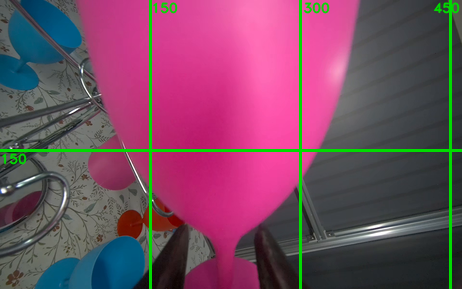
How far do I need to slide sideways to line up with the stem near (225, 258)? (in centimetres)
0.2 right
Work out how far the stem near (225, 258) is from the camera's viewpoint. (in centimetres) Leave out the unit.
7.6
